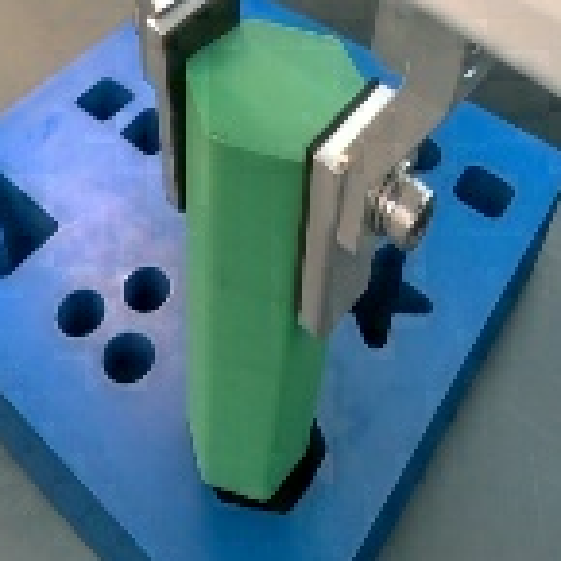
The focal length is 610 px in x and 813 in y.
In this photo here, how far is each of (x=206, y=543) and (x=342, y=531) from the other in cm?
4.2

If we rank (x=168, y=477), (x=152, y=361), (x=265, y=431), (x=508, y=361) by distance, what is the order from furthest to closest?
(x=508, y=361), (x=152, y=361), (x=168, y=477), (x=265, y=431)

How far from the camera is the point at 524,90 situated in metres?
0.374

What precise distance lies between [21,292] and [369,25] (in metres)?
0.274

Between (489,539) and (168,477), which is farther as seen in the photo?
(489,539)

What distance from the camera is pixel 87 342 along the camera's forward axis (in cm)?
22.0

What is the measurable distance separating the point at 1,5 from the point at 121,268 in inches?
11.77

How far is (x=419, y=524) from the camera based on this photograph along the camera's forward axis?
243 millimetres

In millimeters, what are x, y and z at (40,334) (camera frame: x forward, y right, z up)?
(221, -90, -15)

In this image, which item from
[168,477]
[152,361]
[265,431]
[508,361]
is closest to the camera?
[265,431]

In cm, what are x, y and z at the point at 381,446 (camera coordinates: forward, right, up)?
(20.3, 3.4, -4.2)

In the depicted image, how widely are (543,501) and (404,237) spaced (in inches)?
6.98

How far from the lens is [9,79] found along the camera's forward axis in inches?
15.78

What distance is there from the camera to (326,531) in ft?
0.608

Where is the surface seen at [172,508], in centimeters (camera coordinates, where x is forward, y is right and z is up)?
(18.6, -3.4, -5.4)

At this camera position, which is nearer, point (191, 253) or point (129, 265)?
point (191, 253)

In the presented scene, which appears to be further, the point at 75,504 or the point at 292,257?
the point at 75,504

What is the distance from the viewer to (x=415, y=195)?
11.4 cm

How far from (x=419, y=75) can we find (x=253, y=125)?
0.117ft

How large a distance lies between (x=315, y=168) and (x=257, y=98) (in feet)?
0.062

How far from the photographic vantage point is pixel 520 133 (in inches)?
11.92

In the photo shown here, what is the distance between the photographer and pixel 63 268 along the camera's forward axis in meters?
0.240

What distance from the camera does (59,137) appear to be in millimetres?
287
